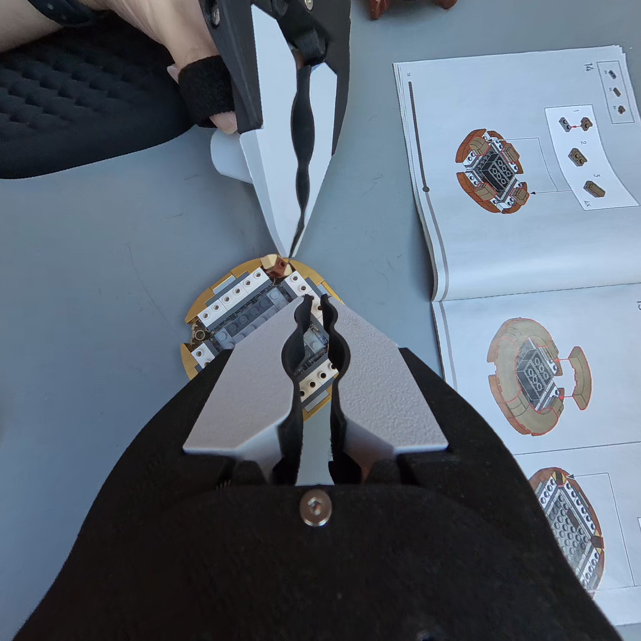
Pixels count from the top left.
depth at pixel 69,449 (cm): 16.8
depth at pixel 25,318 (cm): 17.9
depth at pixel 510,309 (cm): 18.1
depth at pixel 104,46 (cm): 18.9
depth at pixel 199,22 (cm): 12.9
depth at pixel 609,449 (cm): 16.8
